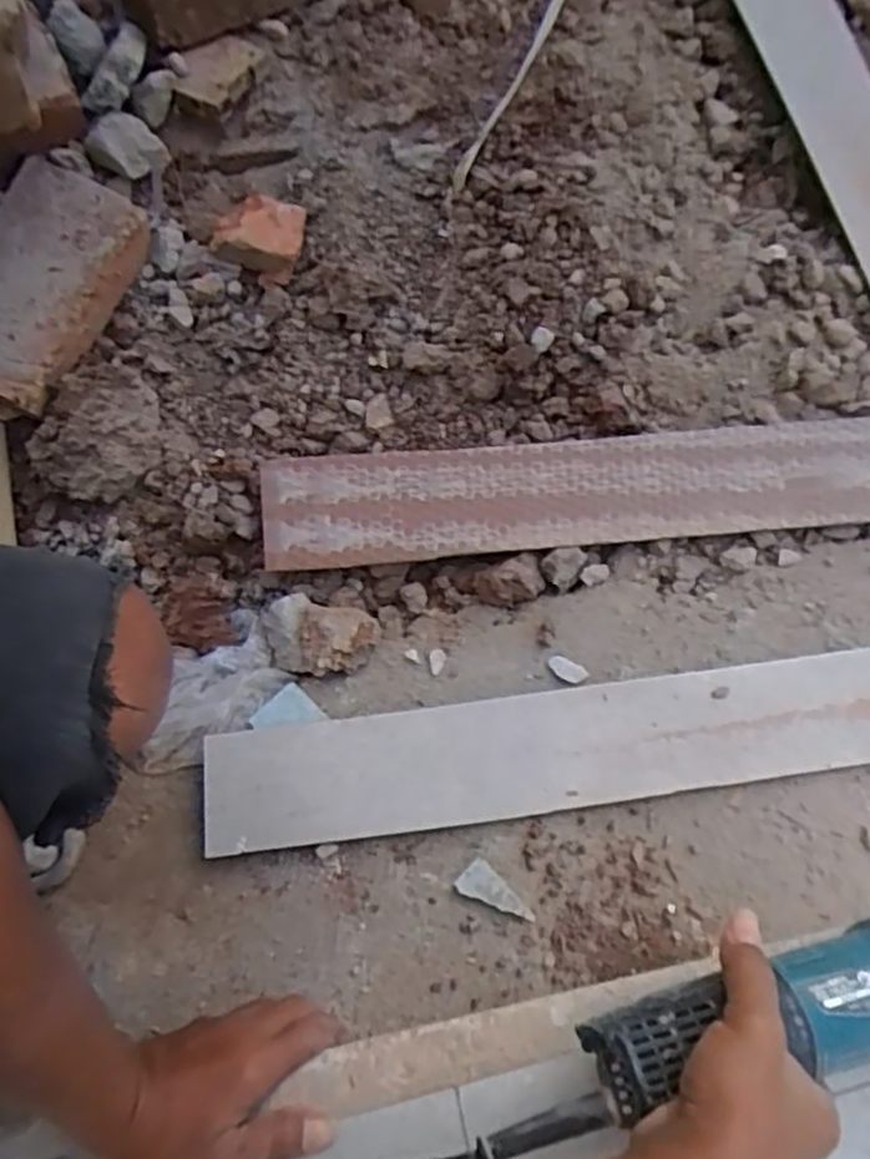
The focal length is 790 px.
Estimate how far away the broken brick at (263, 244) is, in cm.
71.0
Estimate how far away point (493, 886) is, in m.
0.585
